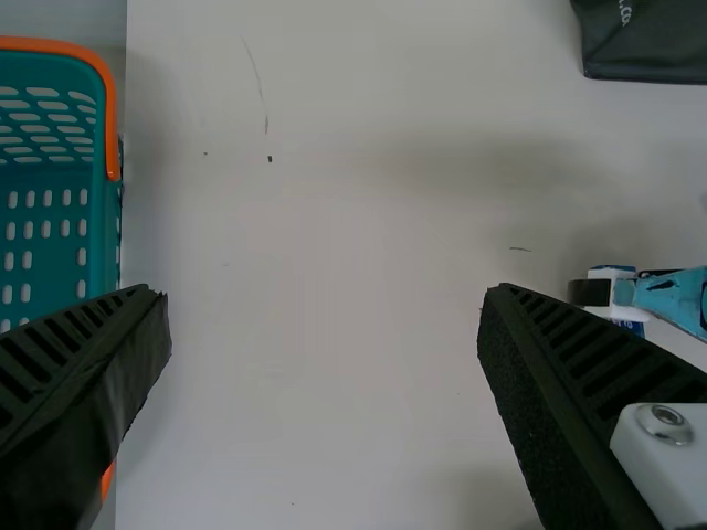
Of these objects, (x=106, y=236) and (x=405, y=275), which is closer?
(x=106, y=236)

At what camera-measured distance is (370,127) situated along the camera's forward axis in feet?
1.399

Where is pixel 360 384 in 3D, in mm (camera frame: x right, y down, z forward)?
(6, 109, 371)

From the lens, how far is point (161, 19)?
0.414 metres

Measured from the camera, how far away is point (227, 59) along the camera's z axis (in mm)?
417

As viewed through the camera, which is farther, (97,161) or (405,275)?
(405,275)

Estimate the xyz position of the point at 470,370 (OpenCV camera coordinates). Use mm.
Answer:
(106, 102, 390)

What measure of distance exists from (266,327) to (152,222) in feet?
0.442

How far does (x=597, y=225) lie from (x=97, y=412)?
18.85 inches

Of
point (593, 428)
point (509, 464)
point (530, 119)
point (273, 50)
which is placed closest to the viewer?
point (593, 428)

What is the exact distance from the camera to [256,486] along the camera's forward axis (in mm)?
341

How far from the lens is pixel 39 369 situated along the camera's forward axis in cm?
7.5

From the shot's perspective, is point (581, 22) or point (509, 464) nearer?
point (509, 464)

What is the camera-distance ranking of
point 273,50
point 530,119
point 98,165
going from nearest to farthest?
point 98,165, point 273,50, point 530,119

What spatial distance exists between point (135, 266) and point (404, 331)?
239 millimetres

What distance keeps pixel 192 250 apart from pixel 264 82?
0.178 m

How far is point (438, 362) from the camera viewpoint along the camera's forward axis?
0.387m

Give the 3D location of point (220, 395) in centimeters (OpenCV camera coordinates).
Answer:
(-10.9, 11.3, 35.1)

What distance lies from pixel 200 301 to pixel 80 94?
219 mm

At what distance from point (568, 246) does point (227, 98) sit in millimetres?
367

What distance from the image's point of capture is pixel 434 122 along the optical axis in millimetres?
440

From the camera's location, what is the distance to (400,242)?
40.6 cm

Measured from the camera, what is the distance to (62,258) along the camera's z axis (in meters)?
0.484
